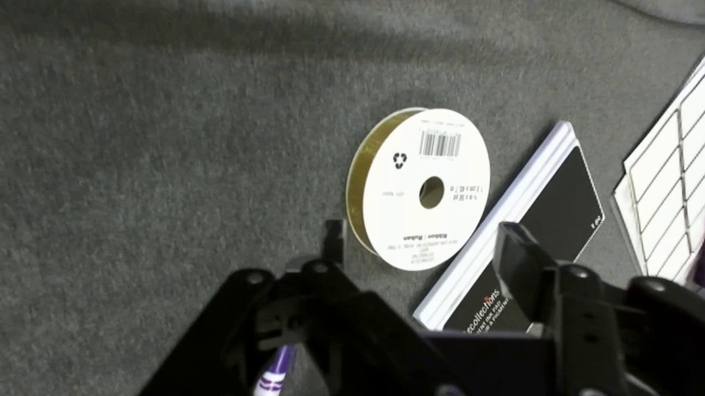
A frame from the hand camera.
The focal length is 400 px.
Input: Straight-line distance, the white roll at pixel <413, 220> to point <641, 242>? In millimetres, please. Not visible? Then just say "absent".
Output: 393 mm
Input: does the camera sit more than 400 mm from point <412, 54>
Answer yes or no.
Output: no
